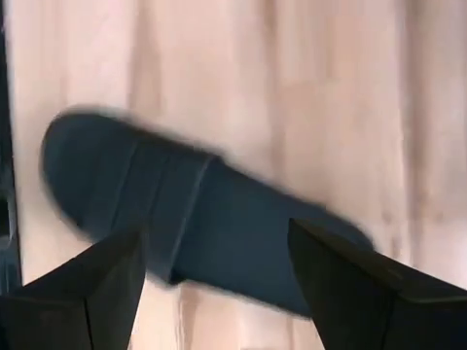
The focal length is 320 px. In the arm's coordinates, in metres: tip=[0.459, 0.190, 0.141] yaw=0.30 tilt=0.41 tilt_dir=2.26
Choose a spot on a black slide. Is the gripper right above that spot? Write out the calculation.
Black slide: pixel (130, 179)
Spot straight below the gripper: (231, 206)
Offset right in the image ≈ -0.061 m
Offset up in the image ≈ 0.018 m
Image right, in the arm's axes = (cos(yaw), sin(yaw)) = (cos(0.30), sin(0.30)) = (0.955, 0.296)
Image up, in the arm's axes = (-sin(yaw), cos(yaw)) = (-0.296, 0.955)
Move = offset right × image right + offset up × image up = -0.061 × (0.955, 0.296) + 0.018 × (-0.296, 0.955) = (-0.064, -0.001) m
Goal = tip + move = (0.459, 0.190) + (-0.064, -0.001) = (0.395, 0.189) m
Length of the move = √((-0.064)² + (-0.001)²) = 0.064 m
Lined up (within 0.02 m)? 0.064 ≥ 0.02, so no
